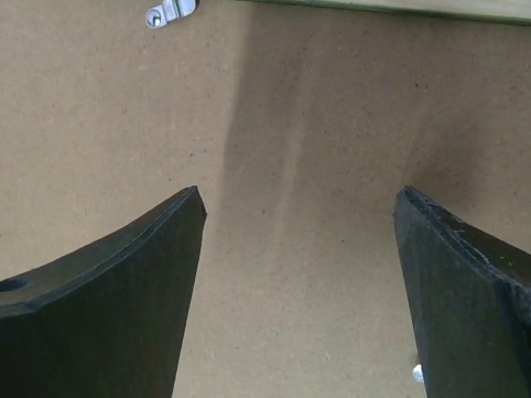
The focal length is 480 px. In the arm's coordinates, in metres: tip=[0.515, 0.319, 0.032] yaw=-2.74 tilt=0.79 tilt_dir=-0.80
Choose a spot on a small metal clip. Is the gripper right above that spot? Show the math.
Small metal clip: pixel (176, 6)
Spot straight below the gripper: (312, 186)
Offset right in the picture ≈ -0.049 m
Offset up in the picture ≈ 0.062 m
Picture right, in the arm's axes = (cos(yaw), sin(yaw)) = (cos(-2.74), sin(-2.74)) = (-0.920, -0.391)
Picture up, in the arm's axes = (-sin(yaw), cos(yaw)) = (0.391, -0.920)
Move = offset right × picture right + offset up × picture up = -0.049 × (-0.920, -0.391) + 0.062 × (0.391, -0.920) = (0.069, -0.038) m
Goal = tip + move = (0.515, 0.319) + (0.069, -0.038) = (0.584, 0.281) m
Distance to move = √(0.069² + (-0.038)²) = 0.079 m
Lined up (within 0.02 m)? 0.079 ≥ 0.02, so no
